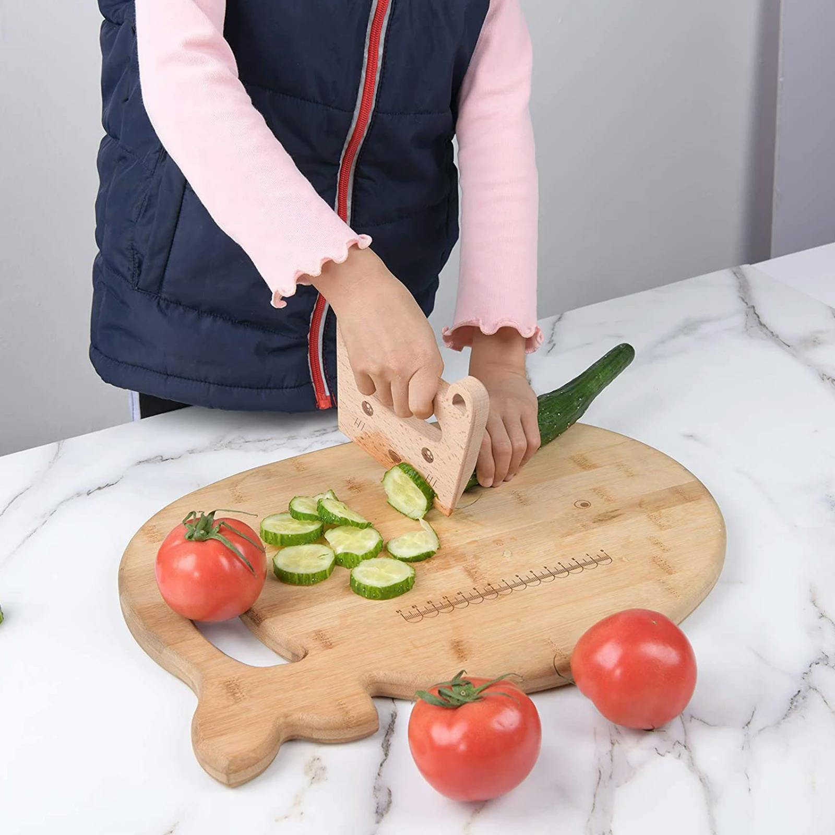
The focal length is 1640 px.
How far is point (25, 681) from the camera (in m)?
1.01
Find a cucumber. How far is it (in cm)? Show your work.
Pixel: (576, 396)
Endpoints: (466, 489), (631, 346)
Apparent size = sqrt((631 - 466)^2 + (489 - 346)^2) = 218 px
Real size ≈ 16.8 cm
Distance from the camera = focal length * real size / apparent size = 1640 * 16.8 / 218 = 126.4 cm
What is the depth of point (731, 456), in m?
1.26
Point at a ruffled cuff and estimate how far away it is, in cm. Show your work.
Pixel: (315, 269)
Endpoints: (271, 301), (368, 236)
Apparent size = sqrt((368 - 271)^2 + (301 - 236)^2) = 117 px
Real size ≈ 7.7 cm
Distance from the camera = focal length * real size / apparent size = 1640 * 7.7 / 117 = 107.9 cm
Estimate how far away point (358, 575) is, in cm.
106.1
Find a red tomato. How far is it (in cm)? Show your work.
Pixel: (476, 740)
Endpoints: (413, 753), (539, 725)
Apparent size = sqrt((539 - 413)^2 + (753 - 725)^2) = 129 px
Real size ≈ 7.1 cm
Distance from the camera = focal length * real size / apparent size = 1640 * 7.1 / 129 = 90.3 cm
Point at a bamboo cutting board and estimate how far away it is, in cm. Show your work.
Pixel: (457, 599)
Endpoints: (165, 666), (716, 508)
Apparent size = sqrt((716 - 165)^2 + (666 - 508)^2) = 573 px
Real size ≈ 37.1 cm
Distance from the camera = focal length * real size / apparent size = 1640 * 37.1 / 573 = 106.2 cm
